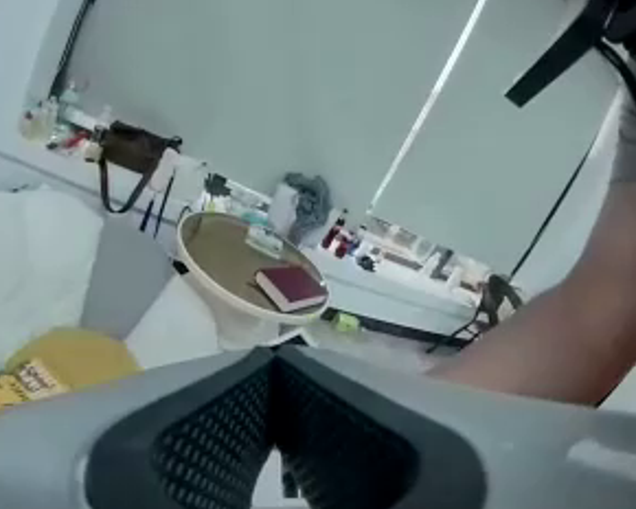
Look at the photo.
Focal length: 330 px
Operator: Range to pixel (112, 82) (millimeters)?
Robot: It's 1199 mm away.
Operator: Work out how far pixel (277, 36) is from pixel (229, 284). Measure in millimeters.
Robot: That's roughly 1148 mm.
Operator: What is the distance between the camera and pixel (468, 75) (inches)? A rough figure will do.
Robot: Roughly 66 in.
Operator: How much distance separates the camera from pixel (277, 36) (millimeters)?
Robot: I'd say 1303 mm.
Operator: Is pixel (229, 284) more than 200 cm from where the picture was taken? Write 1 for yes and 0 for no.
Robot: 0
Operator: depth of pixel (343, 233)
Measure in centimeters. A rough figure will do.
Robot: Roughly 183 cm from the viewpoint.
